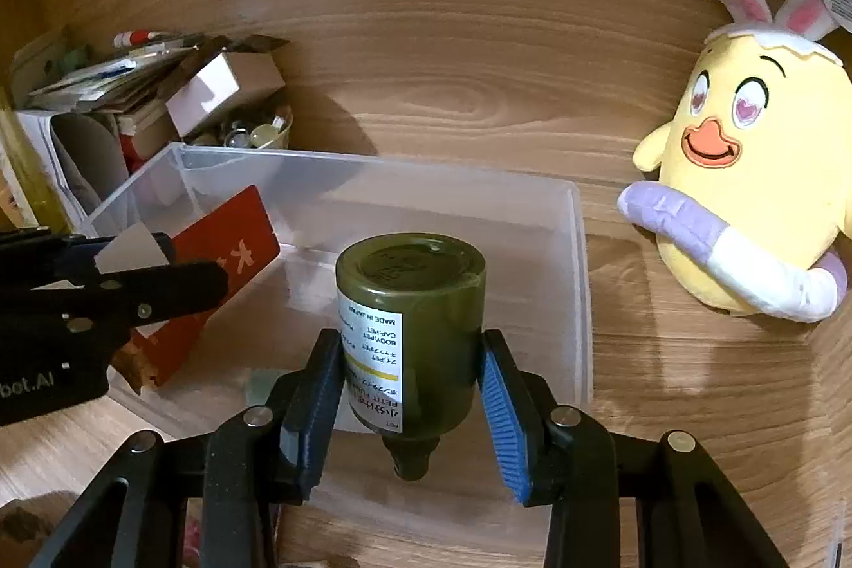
1. Planning a pinch grasp: is the green bottle @ (412, 291) narrower than the 4 inches finger gap? (Y/N)
Y
2. I want to know how far the green bottle @ (412, 291) is from the camera. A rough figure will do.
4 inches
